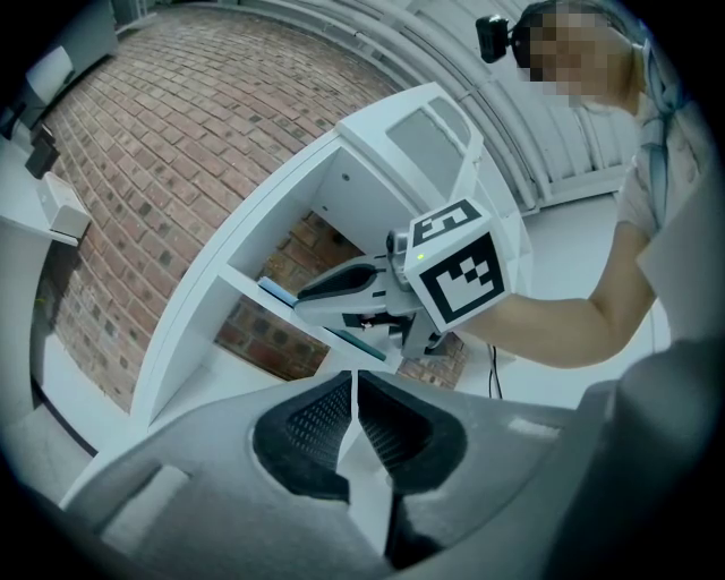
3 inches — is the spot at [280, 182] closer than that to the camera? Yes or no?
No.
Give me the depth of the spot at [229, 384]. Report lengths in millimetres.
It's 313 millimetres away.
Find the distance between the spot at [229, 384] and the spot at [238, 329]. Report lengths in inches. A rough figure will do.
My estimate is 6 inches.
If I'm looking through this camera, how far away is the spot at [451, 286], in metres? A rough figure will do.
Approximately 0.10 metres.
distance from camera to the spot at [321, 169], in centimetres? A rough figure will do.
About 23 centimetres from the camera.
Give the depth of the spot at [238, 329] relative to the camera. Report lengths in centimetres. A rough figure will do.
It's about 40 centimetres away.
